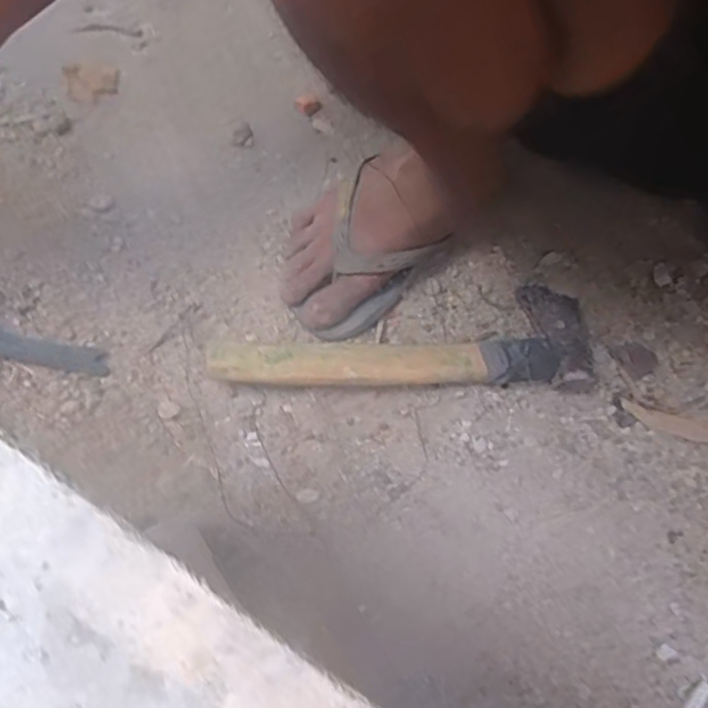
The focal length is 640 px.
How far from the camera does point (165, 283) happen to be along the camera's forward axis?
0.56m

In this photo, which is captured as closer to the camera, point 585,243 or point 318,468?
point 318,468

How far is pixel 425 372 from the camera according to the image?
0.52m

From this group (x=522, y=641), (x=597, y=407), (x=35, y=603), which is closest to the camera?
(x=35, y=603)

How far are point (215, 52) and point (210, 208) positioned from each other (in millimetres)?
164

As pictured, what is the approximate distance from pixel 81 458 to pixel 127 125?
306 millimetres

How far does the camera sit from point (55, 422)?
1.701ft

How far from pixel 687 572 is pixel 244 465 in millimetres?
371

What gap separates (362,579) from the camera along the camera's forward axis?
1.614 ft

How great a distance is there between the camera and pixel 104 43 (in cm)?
61.0

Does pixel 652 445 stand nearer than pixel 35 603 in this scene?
No

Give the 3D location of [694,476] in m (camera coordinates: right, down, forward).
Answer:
(0.285, 0.103, 0.537)

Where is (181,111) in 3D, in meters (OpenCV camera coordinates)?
(-0.161, -0.225, 0.606)

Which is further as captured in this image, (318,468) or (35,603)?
(318,468)

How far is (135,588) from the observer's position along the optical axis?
21.6 centimetres

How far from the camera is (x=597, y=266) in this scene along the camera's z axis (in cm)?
59.2

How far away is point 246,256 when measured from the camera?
0.57m

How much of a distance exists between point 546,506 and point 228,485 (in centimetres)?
25.7

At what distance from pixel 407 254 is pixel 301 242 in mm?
89

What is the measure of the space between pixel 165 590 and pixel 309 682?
57 mm

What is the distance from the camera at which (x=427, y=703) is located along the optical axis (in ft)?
1.56

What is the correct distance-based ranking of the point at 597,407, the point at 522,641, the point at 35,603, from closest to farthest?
the point at 35,603
the point at 522,641
the point at 597,407

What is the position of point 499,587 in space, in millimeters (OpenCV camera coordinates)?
(115, 184, 502)
